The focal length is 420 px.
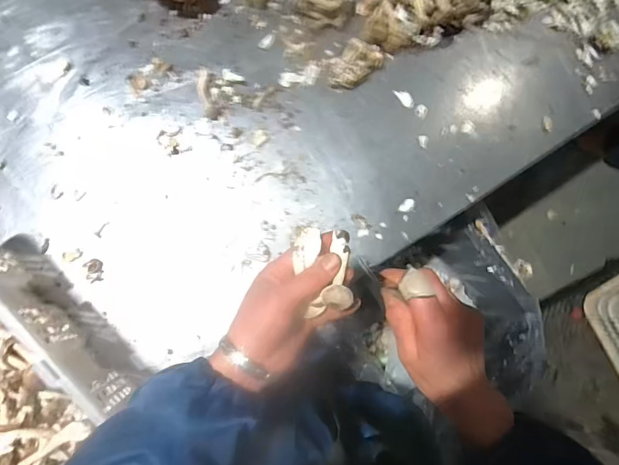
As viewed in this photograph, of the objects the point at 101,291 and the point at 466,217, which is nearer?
the point at 101,291

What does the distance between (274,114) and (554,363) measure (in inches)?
44.47

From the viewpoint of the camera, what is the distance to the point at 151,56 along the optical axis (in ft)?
2.156

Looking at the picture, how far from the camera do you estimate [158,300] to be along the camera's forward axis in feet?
2.023

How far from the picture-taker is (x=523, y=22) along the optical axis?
73.1 cm

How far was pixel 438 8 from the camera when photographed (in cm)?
66.1

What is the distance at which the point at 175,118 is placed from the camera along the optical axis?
64.7 centimetres

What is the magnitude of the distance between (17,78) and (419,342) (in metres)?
0.699

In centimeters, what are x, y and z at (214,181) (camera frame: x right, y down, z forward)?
(-14.6, -7.9, 64.0)

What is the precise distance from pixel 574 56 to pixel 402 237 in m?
0.458

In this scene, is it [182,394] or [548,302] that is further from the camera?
[548,302]

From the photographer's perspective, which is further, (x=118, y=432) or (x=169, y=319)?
(x=169, y=319)

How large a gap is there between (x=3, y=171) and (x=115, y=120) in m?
0.178

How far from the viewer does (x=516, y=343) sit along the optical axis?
2.860 feet

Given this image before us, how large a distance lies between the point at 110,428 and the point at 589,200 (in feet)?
5.386

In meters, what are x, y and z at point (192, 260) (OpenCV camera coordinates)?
(-0.177, 0.042, 0.631)

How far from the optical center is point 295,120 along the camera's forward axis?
0.667m

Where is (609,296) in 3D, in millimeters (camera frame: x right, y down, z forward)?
(854, 182, 1186)

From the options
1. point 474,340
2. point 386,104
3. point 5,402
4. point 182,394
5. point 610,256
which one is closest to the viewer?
point 182,394

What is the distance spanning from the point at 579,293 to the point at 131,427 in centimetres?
132.9

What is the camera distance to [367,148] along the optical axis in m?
0.672

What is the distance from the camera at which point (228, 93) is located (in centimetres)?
65.8

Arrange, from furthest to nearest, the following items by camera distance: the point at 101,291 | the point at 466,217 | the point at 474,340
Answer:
the point at 466,217 → the point at 101,291 → the point at 474,340
